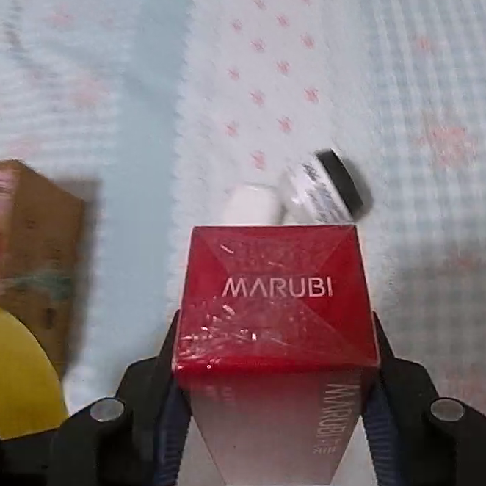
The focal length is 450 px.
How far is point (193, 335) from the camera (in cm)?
8.7
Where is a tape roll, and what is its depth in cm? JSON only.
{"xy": [8, 382], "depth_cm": 11.7}
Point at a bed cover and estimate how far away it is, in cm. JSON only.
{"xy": [448, 31], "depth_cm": 37.1}
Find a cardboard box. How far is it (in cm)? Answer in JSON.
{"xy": [37, 243], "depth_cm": 32.8}
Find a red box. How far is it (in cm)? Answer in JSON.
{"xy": [273, 349], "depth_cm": 8.3}
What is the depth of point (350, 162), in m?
0.352
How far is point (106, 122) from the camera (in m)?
0.427
